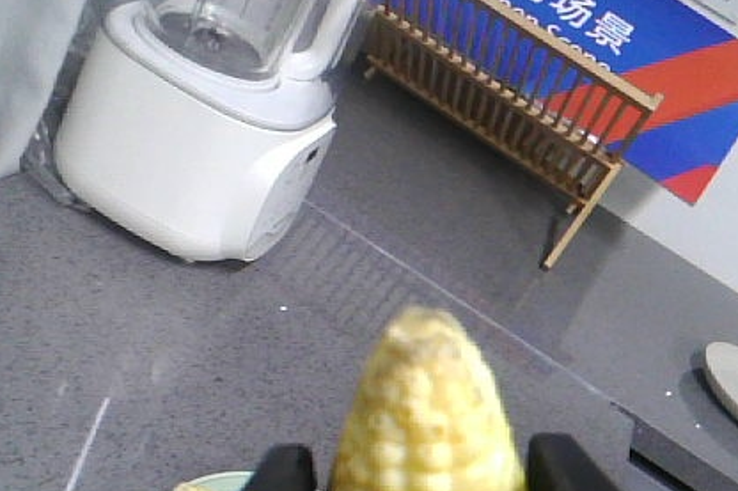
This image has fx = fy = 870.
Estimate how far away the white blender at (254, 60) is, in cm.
77.4
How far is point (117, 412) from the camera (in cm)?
63.8
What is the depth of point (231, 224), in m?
0.768
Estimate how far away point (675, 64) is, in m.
1.309
